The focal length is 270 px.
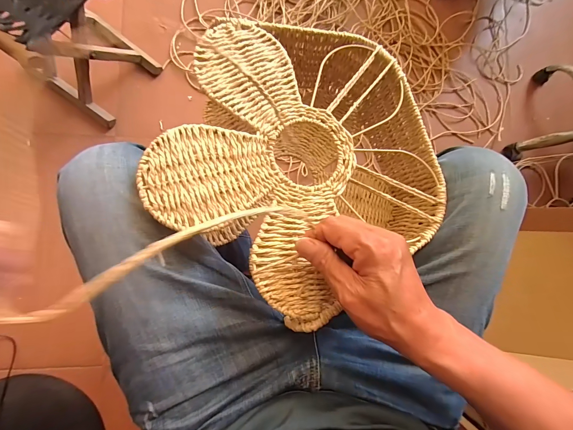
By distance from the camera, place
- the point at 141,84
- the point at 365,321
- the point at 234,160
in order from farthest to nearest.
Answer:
the point at 141,84 → the point at 234,160 → the point at 365,321

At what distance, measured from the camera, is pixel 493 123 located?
856 mm

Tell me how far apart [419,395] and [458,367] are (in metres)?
0.137

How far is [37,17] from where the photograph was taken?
500 mm

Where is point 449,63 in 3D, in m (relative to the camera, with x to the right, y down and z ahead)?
(0.499, -0.465, 0.842)

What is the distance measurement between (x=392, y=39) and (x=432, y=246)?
75.9 cm

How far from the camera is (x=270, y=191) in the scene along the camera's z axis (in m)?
0.300

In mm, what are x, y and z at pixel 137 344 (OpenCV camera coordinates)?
(-160, 138, 294)

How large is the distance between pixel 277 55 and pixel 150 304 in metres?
0.319

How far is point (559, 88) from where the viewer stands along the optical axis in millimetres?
827

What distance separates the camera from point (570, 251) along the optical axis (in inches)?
26.98

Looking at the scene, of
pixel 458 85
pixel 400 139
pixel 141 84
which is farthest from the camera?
pixel 458 85

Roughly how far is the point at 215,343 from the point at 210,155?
0.215 m

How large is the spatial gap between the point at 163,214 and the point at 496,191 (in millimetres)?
364

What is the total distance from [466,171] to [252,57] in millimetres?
288

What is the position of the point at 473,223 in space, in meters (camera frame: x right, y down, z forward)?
(0.213, 0.010, 0.312)

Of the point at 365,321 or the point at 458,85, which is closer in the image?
the point at 365,321

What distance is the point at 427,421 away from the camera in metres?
0.321

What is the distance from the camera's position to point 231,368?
32.2 centimetres

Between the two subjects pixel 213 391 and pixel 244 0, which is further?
pixel 244 0

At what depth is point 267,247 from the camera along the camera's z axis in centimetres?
29.2

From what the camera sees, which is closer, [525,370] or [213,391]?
[525,370]

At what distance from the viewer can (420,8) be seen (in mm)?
846
